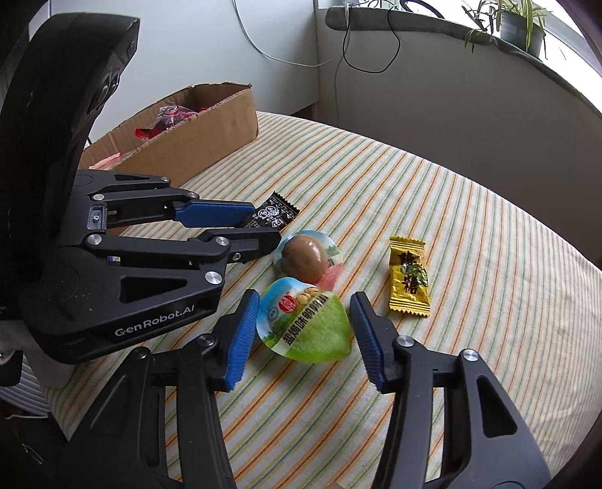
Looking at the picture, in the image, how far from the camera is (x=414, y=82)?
423 millimetres

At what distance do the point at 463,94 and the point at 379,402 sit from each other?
595 mm

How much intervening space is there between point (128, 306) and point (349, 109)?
694 millimetres

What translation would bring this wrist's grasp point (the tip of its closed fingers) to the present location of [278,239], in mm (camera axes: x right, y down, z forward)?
(-16, -35, 19)

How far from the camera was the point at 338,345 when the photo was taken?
0.323 feet

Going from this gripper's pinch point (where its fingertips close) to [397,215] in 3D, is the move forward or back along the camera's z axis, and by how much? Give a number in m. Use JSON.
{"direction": "forward", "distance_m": 0.032}

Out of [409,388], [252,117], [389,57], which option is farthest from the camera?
[389,57]

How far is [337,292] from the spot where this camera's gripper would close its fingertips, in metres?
0.020

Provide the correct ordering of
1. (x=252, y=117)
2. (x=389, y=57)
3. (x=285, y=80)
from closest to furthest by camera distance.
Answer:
(x=252, y=117), (x=389, y=57), (x=285, y=80)

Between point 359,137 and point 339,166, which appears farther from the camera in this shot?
point 359,137

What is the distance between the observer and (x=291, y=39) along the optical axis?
427 millimetres

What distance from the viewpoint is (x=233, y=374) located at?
2.59 inches

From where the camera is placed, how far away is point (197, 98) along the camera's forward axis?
28.7cm

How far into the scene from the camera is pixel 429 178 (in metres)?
0.186

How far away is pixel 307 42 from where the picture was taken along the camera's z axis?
46.8 cm

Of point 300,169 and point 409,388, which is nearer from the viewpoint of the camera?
point 409,388

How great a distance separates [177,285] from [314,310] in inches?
2.41

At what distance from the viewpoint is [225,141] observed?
215 millimetres

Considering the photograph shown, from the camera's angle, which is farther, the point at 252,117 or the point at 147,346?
the point at 252,117

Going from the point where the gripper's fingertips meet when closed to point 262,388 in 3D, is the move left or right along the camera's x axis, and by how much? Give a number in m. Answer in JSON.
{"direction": "left", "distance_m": 0.021}

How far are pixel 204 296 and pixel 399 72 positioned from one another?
61.8 centimetres

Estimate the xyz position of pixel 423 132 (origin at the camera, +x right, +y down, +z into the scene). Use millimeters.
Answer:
(315, -274, 500)

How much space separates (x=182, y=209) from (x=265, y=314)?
0.078 meters

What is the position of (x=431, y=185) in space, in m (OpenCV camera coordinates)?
(0.115, -0.046, 0.180)

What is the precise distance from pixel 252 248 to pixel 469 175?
61.4 centimetres

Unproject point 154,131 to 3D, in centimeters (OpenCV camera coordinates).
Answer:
(-14.9, -10.7, 18.1)

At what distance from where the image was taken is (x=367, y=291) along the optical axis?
0.129 metres
